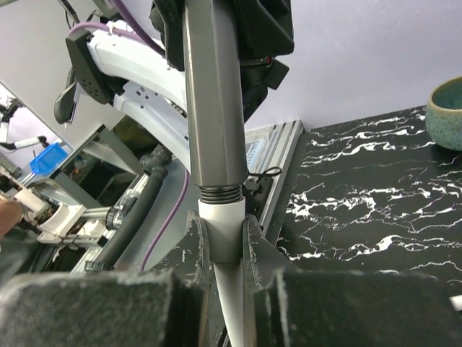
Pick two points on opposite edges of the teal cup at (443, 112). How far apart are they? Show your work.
Real size ~ 10.2 cm
Endpoints: (443, 83), (443, 147)
Size in pixels = 147 - 83 = 64 px
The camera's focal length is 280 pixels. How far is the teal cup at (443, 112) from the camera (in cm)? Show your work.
Depth = focal length * real size / size in pixels = 280 * 10.2 / 64 = 44.6 cm
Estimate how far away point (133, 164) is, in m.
2.45
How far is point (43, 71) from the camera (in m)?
1.89
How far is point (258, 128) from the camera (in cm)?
82.9
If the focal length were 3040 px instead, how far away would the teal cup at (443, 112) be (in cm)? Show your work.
Depth = focal length * real size / size in pixels = 3040 * 10.2 / 64 = 484.5 cm
